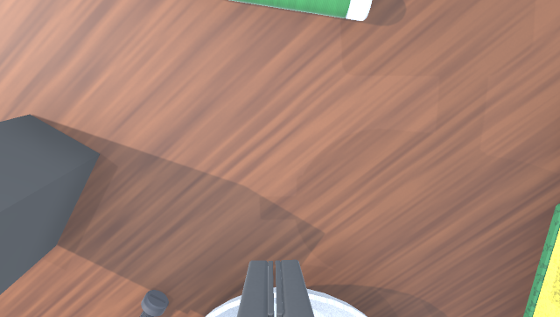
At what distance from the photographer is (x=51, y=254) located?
0.221m

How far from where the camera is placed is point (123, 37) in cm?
18.9

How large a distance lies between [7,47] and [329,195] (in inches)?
7.38

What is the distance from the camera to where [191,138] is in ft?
0.666

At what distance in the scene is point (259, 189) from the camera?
21.1 cm

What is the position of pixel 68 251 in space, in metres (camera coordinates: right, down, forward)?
(-0.131, 0.057, 0.221)

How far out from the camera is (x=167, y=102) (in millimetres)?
198

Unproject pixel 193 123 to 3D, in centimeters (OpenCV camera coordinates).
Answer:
(-4.7, -1.9, 20.1)

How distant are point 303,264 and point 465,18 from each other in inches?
6.12

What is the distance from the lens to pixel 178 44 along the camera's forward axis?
0.190m

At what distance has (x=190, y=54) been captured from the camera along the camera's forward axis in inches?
7.53

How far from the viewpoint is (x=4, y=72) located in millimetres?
192
